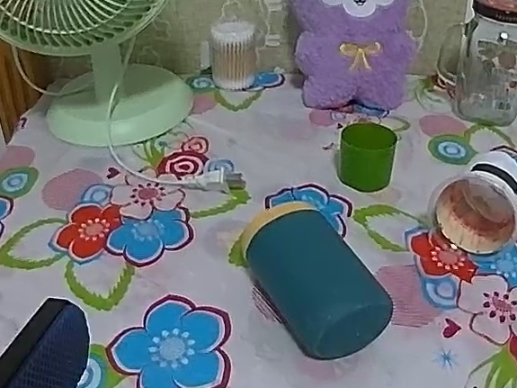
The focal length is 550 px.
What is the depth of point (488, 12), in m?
0.56
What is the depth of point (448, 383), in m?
0.33
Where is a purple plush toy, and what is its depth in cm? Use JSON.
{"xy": [355, 14], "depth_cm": 59.4}
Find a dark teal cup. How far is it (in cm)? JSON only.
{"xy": [316, 284], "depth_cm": 34.1}
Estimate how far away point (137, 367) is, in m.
0.33
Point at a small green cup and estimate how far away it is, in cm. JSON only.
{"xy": [366, 156], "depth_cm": 48.8}
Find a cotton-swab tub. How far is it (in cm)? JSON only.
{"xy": [234, 57], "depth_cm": 65.2}
